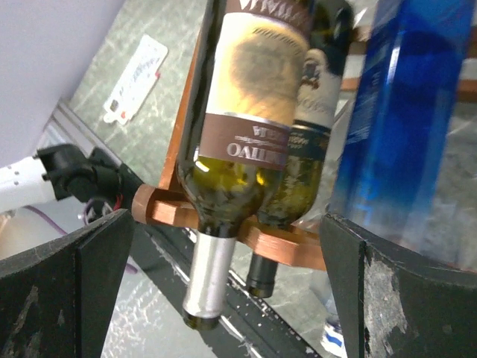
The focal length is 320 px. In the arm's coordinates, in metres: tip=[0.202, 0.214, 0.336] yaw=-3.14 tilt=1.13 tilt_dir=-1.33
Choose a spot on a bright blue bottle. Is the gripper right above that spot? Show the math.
Bright blue bottle: pixel (422, 27)
Where the gripper would land: (284, 226)
Offset right in the image ≈ 0.099 m
Offset up in the image ≈ 0.148 m
Image right, in the arm's axes = (cos(yaw), sin(yaw)) = (cos(-3.14), sin(-3.14)) = (-1.000, -0.002)
Image up, in the arm's axes = (-sin(yaw), cos(yaw)) = (0.002, -1.000)
Move = offset right × image right + offset up × image up = 0.099 × (-1.000, -0.002) + 0.148 × (0.002, -1.000) = (-0.099, -0.148) m
Goal = tip + move = (0.202, 0.214) + (-0.099, -0.148) = (0.103, 0.066) m
Distance to move = √((-0.099)² + (-0.148)²) = 0.178 m
Lined up (within 0.02 m)? 0.178 ≥ 0.02, so no
